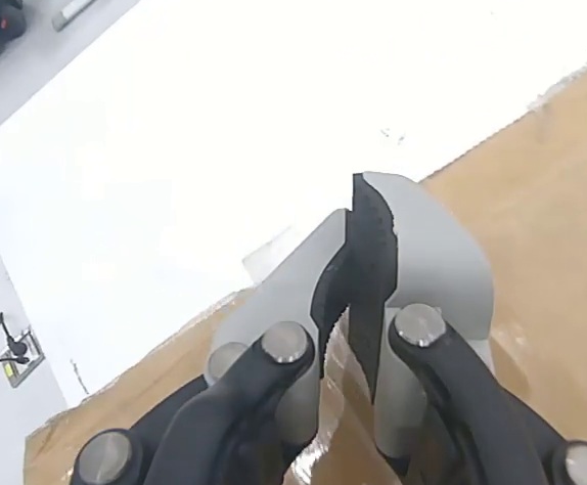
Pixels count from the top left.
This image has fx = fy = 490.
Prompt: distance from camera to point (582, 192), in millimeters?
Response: About 130mm from the camera.

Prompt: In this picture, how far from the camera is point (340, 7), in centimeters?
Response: 46cm or so.

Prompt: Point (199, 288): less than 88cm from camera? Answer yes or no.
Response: yes

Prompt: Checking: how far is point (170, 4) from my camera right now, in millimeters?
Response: 570mm, roughly.

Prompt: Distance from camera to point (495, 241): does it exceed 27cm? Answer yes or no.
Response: no

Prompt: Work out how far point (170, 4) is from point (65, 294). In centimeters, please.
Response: About 35cm, straight-line.

